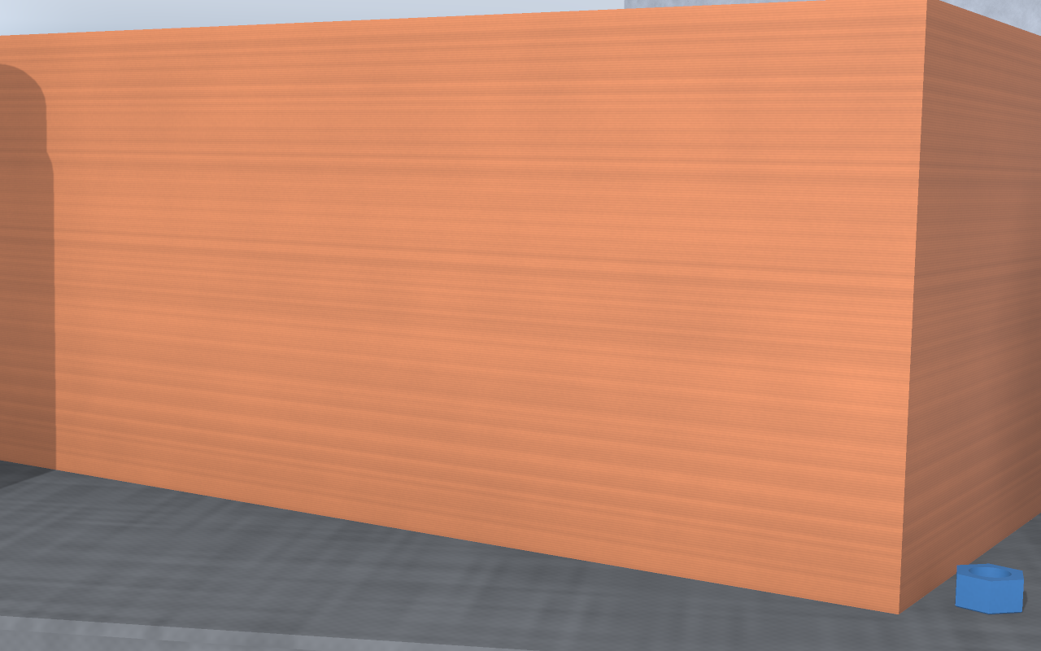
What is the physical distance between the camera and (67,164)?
41.9 cm

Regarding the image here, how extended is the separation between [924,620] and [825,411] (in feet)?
0.147

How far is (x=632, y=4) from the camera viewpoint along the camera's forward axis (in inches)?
236.30

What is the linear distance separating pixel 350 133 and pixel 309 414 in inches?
2.75

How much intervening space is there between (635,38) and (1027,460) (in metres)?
0.151

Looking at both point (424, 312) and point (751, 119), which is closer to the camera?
point (751, 119)

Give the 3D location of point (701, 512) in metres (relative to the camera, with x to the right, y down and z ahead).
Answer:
(0.038, 0.039, 0.326)

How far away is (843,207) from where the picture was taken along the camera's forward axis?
0.304 meters

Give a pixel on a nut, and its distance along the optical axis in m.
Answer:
(989, 588), 0.305 m

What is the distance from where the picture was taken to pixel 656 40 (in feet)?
1.060

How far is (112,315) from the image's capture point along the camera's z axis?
414 mm

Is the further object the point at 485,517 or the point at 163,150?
the point at 163,150

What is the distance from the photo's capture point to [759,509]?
0.319m

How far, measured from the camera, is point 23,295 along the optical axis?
17.02 inches

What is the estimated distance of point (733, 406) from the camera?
1.050 feet

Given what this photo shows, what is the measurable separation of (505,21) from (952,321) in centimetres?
11.6

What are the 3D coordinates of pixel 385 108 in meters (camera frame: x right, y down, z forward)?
(-0.032, -0.051, 0.362)

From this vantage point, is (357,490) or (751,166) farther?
(357,490)
